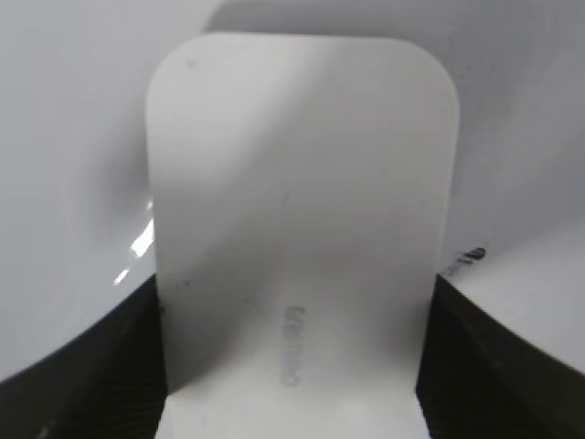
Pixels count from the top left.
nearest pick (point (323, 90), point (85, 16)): point (323, 90)
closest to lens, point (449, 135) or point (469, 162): point (449, 135)
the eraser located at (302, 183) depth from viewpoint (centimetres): 9.2
